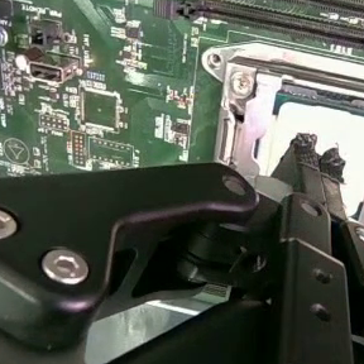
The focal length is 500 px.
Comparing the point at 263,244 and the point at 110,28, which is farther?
the point at 110,28

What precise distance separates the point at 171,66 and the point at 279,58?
0.043 metres

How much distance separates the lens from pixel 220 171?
115 mm

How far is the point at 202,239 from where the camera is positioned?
0.107 m

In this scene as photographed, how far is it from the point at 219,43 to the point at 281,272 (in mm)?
121

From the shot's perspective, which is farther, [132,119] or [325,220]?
[132,119]

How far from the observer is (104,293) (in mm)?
75

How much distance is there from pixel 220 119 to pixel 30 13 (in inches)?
3.26

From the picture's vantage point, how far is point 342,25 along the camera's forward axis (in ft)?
0.557

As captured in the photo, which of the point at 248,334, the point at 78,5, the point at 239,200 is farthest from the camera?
the point at 78,5

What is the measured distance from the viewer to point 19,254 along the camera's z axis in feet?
0.243

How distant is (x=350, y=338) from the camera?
0.245 ft

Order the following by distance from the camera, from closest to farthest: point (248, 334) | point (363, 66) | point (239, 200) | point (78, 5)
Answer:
point (248, 334)
point (239, 200)
point (363, 66)
point (78, 5)

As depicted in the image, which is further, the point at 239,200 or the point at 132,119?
the point at 132,119

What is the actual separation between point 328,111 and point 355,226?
69 mm

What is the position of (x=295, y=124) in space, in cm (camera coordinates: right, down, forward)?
(4.2, -2.2, 18.5)

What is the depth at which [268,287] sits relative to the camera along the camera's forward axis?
0.300ft

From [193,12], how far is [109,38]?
0.041 m

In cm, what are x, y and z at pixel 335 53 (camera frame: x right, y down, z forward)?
(5.5, -4.6, 17.5)

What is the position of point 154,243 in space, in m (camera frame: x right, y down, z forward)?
(-0.005, 0.012, 0.098)

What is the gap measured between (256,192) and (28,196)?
5.0 cm

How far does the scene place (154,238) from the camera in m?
0.097

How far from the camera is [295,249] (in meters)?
0.093
